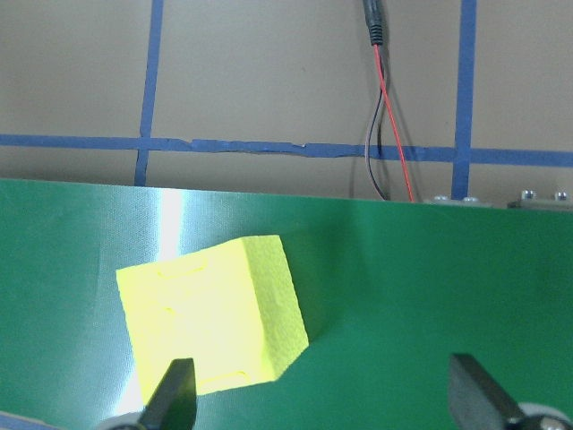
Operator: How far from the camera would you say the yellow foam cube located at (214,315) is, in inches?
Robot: That's 6.7 inches.
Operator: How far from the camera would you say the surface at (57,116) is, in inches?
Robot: That's 14.0 inches.
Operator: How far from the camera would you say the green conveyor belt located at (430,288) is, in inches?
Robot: That's 8.0 inches.
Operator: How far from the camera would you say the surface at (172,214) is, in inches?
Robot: That's 9.4 inches.
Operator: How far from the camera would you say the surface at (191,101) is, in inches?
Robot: That's 12.9 inches.
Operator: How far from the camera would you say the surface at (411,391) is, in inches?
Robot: That's 7.8 inches.
